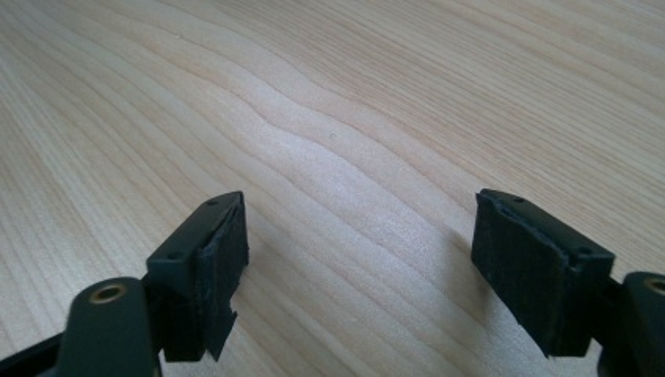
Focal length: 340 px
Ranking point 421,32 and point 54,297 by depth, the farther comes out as point 421,32.
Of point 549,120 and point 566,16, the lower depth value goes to point 549,120.
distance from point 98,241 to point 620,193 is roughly 0.174 metres
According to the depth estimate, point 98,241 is 0.107 metres from the camera.
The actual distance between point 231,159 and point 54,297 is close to 0.066 metres.
